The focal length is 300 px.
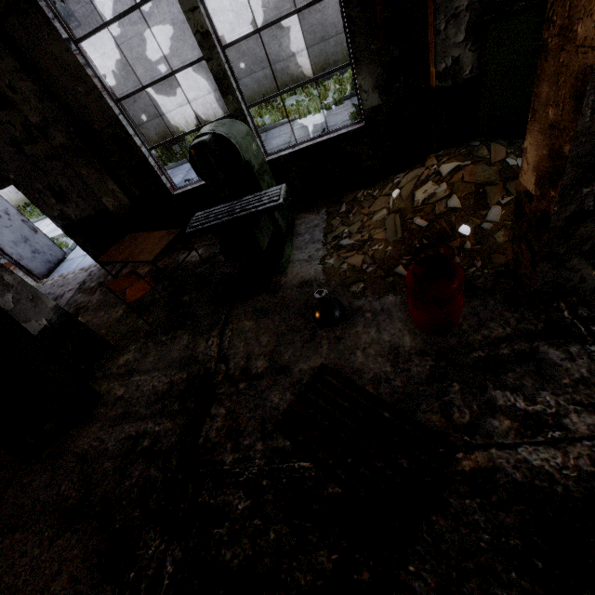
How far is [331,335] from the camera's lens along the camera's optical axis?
136 inches

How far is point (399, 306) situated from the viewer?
340 cm

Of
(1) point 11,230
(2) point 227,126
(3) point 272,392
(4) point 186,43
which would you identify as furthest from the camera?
(4) point 186,43

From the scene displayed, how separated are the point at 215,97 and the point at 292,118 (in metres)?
5.26

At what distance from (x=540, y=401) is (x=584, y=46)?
7.56 feet

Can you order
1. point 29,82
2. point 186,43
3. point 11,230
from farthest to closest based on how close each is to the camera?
point 186,43 → point 11,230 → point 29,82

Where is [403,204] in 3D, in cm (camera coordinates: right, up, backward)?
(147, 128, -412)

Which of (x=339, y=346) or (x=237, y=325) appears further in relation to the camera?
(x=237, y=325)

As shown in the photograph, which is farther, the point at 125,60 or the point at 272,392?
the point at 125,60

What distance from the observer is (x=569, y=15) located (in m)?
1.65

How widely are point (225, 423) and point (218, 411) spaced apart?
193mm

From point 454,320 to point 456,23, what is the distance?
373 cm

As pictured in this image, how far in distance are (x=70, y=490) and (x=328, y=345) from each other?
3.27 metres

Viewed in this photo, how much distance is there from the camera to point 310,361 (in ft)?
10.9

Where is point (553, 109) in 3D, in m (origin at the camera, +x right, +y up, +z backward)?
(1.66, 1.22, -1.93)

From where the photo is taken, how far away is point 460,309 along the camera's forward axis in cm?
279

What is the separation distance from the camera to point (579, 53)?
1635 mm

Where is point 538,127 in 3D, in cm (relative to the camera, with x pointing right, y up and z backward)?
(172, 121, -212)

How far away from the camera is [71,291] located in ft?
22.6

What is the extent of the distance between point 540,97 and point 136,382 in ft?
16.6

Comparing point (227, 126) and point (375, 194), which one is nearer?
point (227, 126)

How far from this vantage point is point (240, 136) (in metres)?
3.92

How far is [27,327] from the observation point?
3.64 meters
